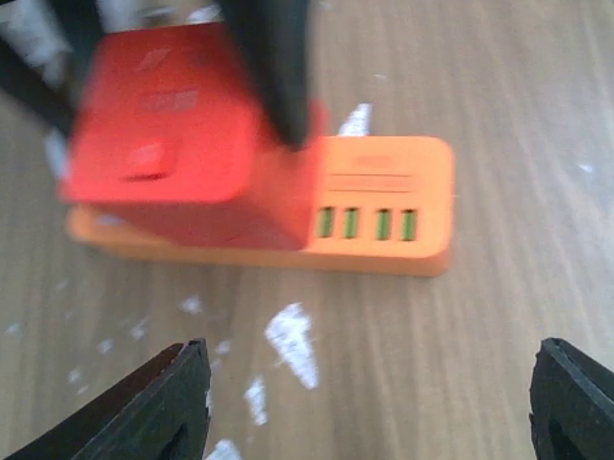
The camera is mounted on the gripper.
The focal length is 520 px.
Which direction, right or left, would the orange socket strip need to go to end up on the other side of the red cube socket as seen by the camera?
left
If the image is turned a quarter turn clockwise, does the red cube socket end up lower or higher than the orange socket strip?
higher
